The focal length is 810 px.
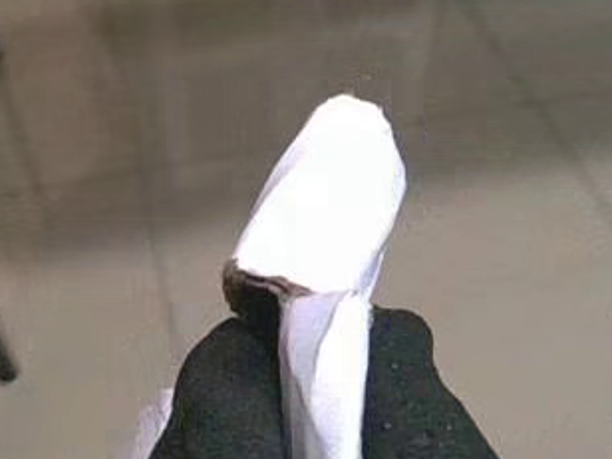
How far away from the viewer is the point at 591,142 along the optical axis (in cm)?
112.4

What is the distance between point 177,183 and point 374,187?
3.259 feet

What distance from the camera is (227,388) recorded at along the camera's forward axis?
71mm

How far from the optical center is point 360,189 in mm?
79

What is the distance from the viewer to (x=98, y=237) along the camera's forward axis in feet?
3.251

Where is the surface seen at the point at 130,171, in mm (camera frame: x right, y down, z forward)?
(-233, -75, 1068)

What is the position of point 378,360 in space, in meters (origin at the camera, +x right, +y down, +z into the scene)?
(0.006, 0.012, 0.071)

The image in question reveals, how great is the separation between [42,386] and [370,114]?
0.835m

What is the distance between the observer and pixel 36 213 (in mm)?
1013

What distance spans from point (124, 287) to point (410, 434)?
0.906 m

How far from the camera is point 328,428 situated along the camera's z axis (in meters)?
0.066

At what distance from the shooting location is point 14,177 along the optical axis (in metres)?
1.056

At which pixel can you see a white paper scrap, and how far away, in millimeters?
(322,213), 77 millimeters

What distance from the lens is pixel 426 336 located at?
7.7cm
